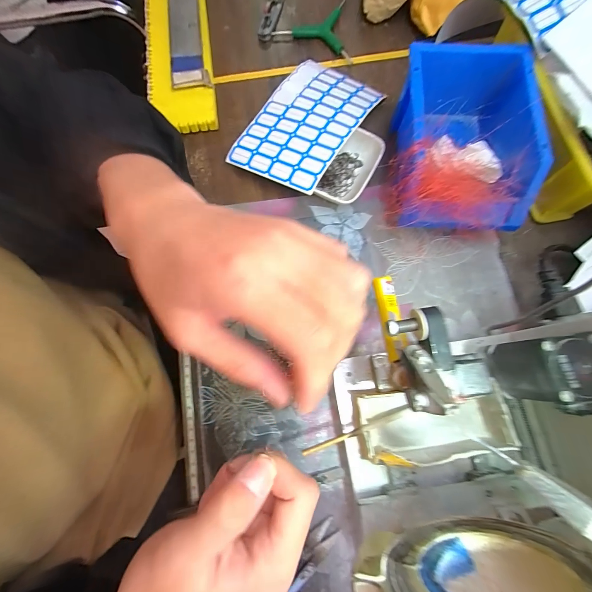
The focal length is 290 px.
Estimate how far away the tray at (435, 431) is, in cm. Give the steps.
Edges: (357, 437), (513, 437)
True span ≈ 13.0 cm
Span in the image = 513 - 357 = 156 px
Distance = focal length * true span / span in the image = 290 * 13.0 / 156 = 24.2 cm
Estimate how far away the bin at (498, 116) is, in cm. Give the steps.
Edges: (498, 43), (499, 229)
True span ≈ 19.9 cm
Span in the image = sqrt((499 - 498)^2 + (229 - 43)^2) = 186 px
Distance = focal length * true span / span in the image = 290 * 19.9 / 186 = 31.0 cm
